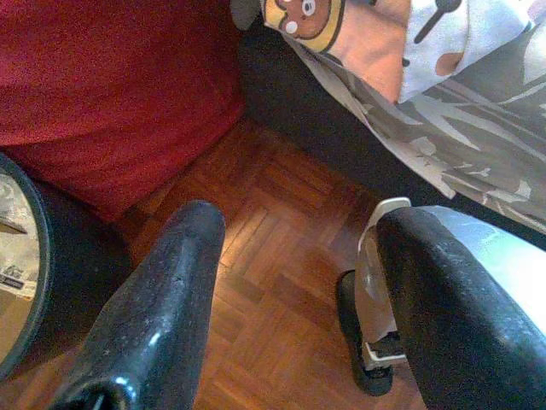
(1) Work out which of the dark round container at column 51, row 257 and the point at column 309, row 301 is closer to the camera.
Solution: The dark round container at column 51, row 257
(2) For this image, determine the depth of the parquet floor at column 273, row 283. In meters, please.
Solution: 0.615 meters
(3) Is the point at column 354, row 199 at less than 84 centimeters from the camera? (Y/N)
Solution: Y
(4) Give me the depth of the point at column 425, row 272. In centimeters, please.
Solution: 7.3 centimeters
